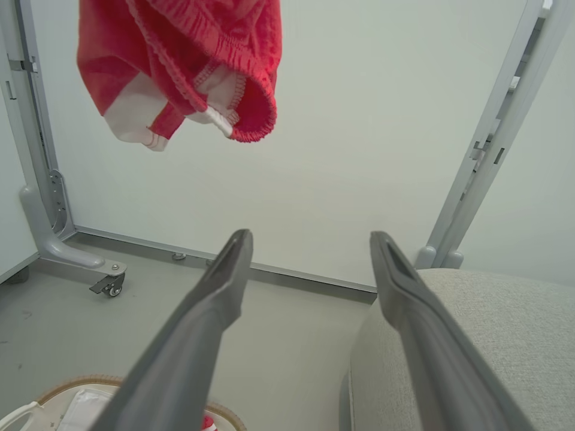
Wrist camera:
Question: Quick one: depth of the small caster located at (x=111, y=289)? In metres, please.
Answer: 0.714 m or so.

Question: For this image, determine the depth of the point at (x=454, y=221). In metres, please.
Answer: About 0.675 m.

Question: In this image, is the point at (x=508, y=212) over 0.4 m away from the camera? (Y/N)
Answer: Y

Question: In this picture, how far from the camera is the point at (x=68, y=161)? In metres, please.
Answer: I'd say 0.747 m.

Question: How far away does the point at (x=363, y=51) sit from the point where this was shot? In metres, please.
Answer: It's 0.554 m away.

